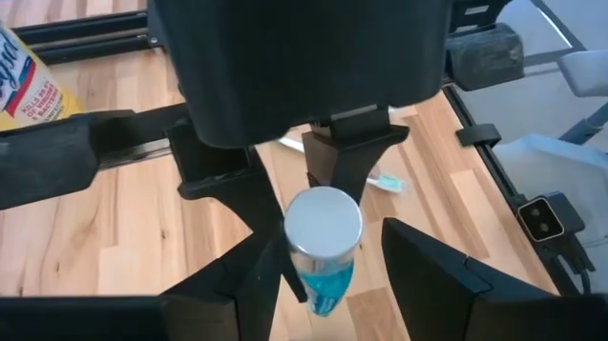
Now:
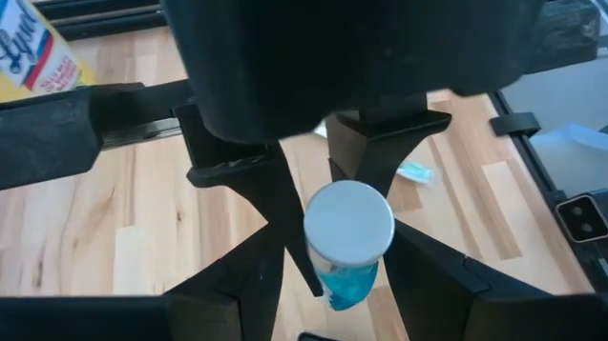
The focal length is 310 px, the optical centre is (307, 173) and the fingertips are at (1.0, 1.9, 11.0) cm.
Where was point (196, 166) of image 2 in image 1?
[185, 181]
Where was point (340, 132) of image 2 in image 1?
[315, 148]
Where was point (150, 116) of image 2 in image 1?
[140, 139]
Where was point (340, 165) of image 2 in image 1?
[316, 177]
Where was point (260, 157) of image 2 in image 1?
[242, 171]
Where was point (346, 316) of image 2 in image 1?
[330, 323]
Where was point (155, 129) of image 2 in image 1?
[144, 150]
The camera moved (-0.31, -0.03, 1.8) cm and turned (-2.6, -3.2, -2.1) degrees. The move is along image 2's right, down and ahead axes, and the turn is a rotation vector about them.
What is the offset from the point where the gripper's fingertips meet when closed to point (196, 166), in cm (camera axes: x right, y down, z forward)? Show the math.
Same point in image 1: (185, 181)
Lens distortion: small
With the camera's turn undone = (185, 181) rotated by (2.6, 3.2, 2.1) degrees = (205, 163)
Disparity in x = 205 - 196 = 9 px, too small to triangulate
Depth ≈ 9.1 cm
Right of the camera = (x - centre x) × depth / focal length = (196 - 307) × 9.1 / 310 = -3.3 cm
Down from the camera = (y - centre y) × depth / focal length = (166 - 173) × 9.1 / 310 = -0.2 cm
Offset = (right, down, depth) - fingertips = (-3.3, -0.2, 9.1) - (1.0, 1.9, 11.0) = (-4.3, -2.1, -1.9) cm
Between the fingers? no
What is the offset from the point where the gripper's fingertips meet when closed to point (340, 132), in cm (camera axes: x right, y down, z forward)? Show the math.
Same point in image 1: (315, 148)
Lens distortion: small, but there's too little parallax to triangulate reliably
Depth ≈ 12.4 cm
Right of the camera = (x - centre x) × depth / focal length = (340 - 307) × 12.4 / 310 = 1.3 cm
Down from the camera = (y - centre y) × depth / focal length = (132 - 173) × 12.4 / 310 = -1.6 cm
Offset = (right, down, depth) - fingertips = (1.3, -1.6, 12.4) - (1.0, 1.9, 11.0) = (0.3, -3.5, 1.4) cm
Between the fingers? no
